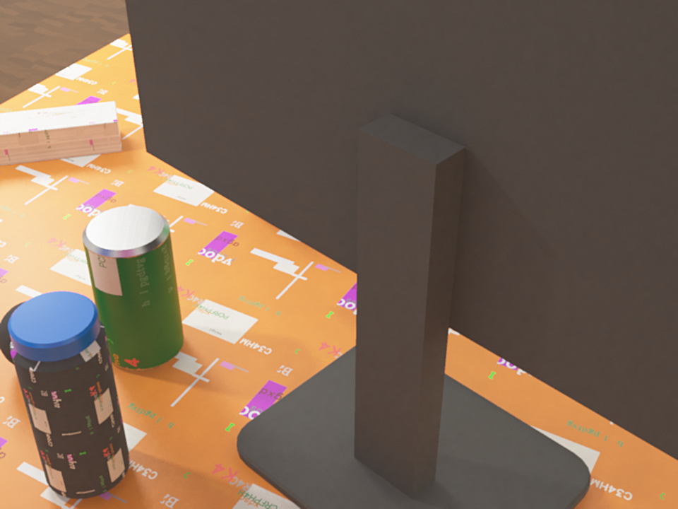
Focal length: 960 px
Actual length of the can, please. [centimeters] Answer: 13.3
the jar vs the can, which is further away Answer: can
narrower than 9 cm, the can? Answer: yes
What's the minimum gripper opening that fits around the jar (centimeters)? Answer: 5.8
